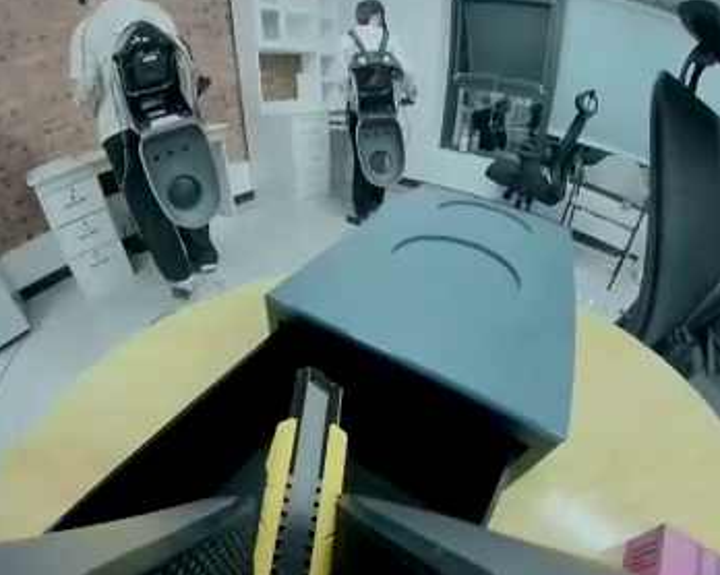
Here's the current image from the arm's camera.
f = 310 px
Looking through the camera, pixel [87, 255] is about one hundred thirty-seven centimetres away.
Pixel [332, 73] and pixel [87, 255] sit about two hundred sixty-one centimetres from each other.
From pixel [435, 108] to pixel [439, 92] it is sixteen centimetres.
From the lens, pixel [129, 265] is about one hundred sixty centimetres away.
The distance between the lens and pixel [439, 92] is two hundred seventy-six centimetres.
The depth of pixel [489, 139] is two hundred eighty-seven centimetres.
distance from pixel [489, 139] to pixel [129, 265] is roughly three hundred sixteen centimetres
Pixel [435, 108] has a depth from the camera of two hundred eighty-five centimetres.
